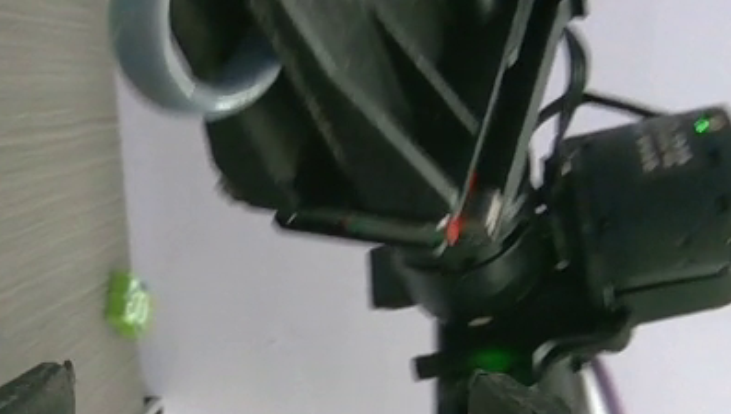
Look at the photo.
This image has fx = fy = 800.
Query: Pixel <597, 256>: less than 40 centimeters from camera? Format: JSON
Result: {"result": true}
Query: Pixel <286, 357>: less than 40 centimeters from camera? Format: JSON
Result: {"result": false}
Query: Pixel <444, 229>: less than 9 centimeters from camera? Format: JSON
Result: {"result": false}
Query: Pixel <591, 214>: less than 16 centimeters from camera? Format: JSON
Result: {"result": false}
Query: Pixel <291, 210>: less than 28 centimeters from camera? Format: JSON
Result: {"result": true}
